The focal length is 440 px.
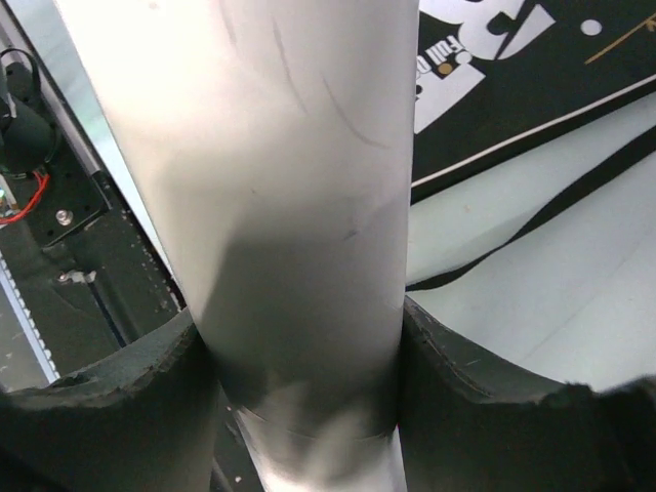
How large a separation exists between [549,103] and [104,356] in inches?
17.37

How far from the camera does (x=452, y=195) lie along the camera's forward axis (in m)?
0.39

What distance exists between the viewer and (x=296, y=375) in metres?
0.09

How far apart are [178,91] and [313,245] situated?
0.03m

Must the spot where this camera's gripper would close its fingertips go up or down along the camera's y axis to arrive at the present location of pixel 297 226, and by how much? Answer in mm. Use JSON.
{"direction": "up", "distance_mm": 21}

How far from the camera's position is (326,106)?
61 mm

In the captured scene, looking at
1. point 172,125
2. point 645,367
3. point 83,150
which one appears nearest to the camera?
point 172,125

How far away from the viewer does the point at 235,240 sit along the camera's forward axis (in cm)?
7.2

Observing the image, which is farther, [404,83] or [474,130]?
[474,130]

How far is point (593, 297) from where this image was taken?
14.20 inches

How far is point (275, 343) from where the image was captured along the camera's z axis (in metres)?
0.09

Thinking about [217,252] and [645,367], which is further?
[645,367]

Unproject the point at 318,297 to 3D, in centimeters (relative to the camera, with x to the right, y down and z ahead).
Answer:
(-0.2, 0.9, 8.0)

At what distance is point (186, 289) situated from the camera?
0.287 feet

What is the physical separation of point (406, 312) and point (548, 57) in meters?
0.38

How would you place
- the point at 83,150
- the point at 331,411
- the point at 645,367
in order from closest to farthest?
the point at 331,411
the point at 645,367
the point at 83,150

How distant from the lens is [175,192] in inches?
2.69

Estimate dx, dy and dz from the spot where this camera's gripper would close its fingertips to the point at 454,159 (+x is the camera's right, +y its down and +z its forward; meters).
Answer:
(0.115, -0.092, 0.232)

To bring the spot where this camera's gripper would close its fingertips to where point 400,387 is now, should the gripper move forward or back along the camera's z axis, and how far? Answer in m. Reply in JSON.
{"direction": "back", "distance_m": 0.025}

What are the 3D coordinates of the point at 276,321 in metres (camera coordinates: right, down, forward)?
(-0.010, 0.014, 0.083)

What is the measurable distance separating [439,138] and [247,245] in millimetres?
346

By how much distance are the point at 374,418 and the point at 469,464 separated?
0.04 m

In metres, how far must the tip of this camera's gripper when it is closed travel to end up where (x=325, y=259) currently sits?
0.08

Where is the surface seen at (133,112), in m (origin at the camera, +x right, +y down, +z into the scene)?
(-0.028, -0.019, 0.062)

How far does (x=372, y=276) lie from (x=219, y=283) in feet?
0.09

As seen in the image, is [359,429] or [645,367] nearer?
[359,429]

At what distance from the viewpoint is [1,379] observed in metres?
0.37
